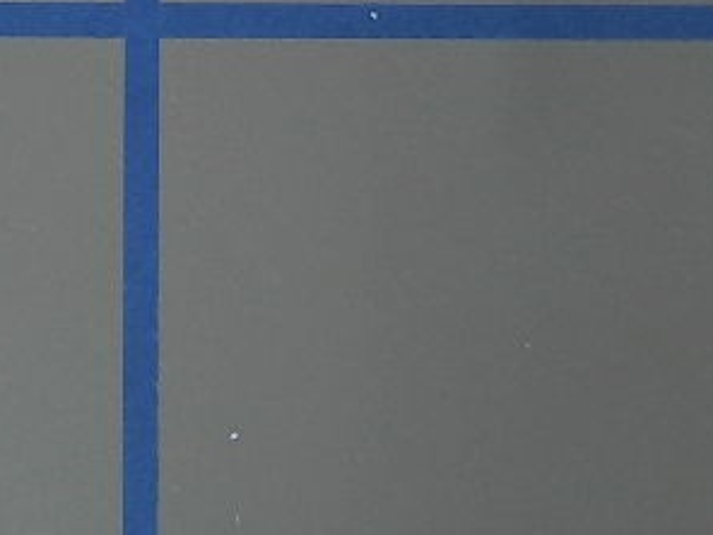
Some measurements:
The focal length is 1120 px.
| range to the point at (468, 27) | 12in. |
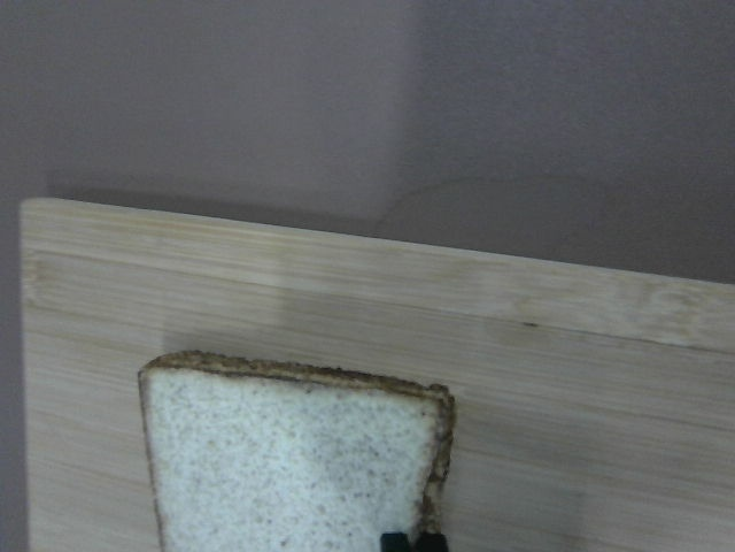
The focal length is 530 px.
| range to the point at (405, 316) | 7in. |
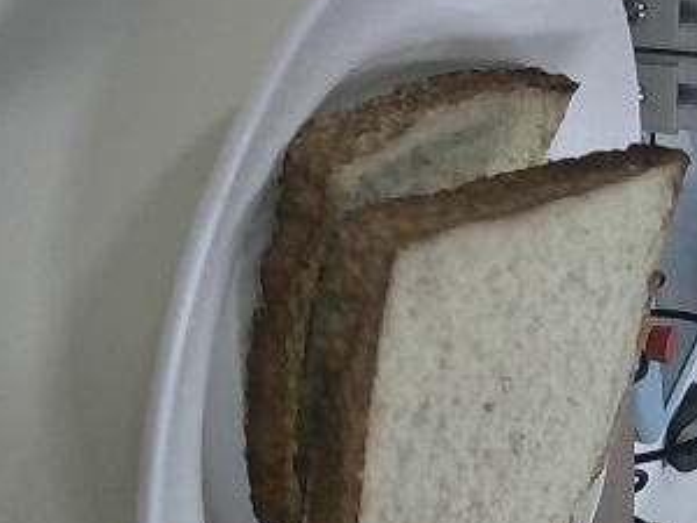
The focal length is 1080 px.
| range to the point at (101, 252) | 8in. |
